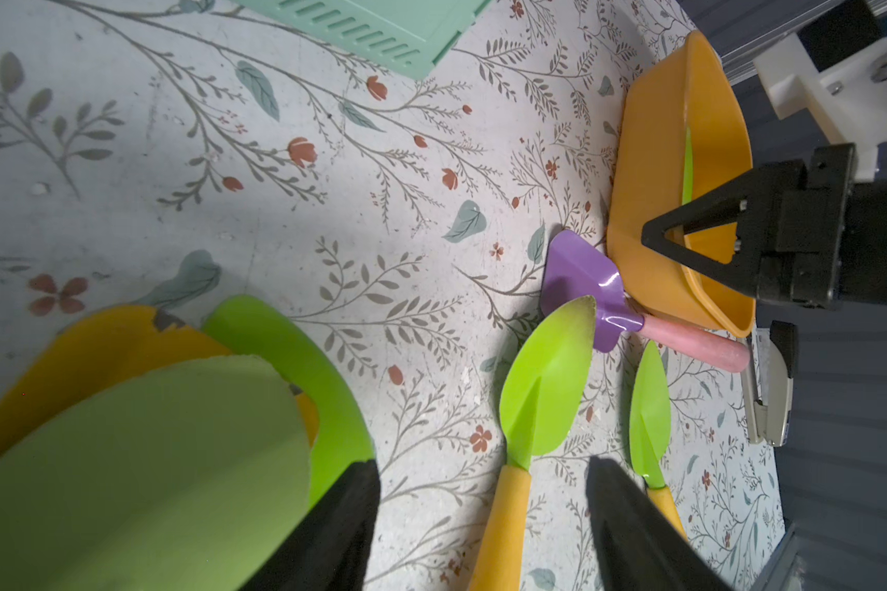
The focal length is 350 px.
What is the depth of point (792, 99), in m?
0.199
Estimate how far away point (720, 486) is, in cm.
37.9
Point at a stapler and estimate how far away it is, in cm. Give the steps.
Location: (771, 343)
Edges: (760, 441), (774, 321)
Span in pixels = √((774 − 760)² + (441 − 321)²) = 121 px
Real span ≈ 14.6 cm
Distance = focal length × real span / span in pixels = 350 × 14.6 / 121 = 42.2 cm
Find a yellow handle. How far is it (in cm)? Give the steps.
Location: (501, 550)
Edges: (485, 527), (523, 537)
Span in pixels = √((523 − 485)² + (537 − 527)²) = 39 px
Real span ≈ 1.9 cm
Distance = focal length × real span / span in pixels = 350 × 1.9 / 39 = 17.1 cm
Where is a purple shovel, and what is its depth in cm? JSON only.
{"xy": [580, 272], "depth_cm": 24.4}
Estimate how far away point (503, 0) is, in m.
0.246
